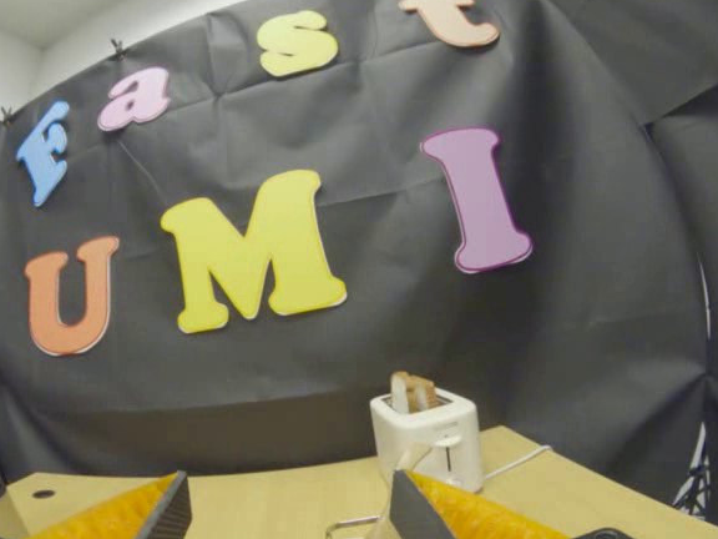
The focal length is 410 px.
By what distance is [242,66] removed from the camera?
2.807ft

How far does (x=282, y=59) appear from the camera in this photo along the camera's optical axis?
0.844 metres

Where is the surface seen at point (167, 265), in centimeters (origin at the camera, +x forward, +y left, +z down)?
(78.0, 38.7, -2.0)

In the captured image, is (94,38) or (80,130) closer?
(80,130)

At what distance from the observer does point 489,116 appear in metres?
0.772

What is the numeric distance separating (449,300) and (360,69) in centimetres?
59.0

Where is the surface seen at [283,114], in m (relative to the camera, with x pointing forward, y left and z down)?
(0.822, 0.144, -0.384)

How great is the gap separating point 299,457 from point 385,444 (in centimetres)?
23.7

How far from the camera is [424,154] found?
2.549ft

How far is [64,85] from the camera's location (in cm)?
93.1

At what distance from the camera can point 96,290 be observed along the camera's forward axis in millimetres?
777

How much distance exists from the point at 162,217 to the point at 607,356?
0.970 m

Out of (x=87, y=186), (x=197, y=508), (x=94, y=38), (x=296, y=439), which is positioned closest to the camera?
(x=197, y=508)

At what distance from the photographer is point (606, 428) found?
678 mm

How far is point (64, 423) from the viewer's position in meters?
0.718

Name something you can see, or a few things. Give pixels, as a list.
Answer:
- toaster (426, 436)

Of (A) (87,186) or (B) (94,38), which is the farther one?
(B) (94,38)

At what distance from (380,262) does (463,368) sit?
10.57 inches
